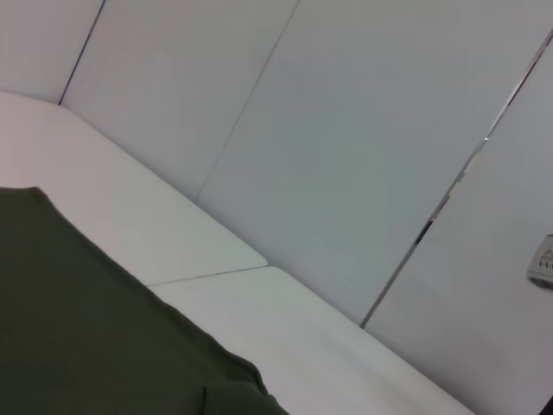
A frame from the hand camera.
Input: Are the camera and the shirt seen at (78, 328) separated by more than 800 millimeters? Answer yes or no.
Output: no
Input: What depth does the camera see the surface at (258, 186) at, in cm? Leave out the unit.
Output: 92
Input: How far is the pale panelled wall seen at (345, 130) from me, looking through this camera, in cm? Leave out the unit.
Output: 85
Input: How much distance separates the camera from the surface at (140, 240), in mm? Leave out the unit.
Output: 701
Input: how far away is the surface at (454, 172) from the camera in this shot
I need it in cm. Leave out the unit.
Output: 78
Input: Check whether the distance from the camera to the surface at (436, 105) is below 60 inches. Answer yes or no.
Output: yes
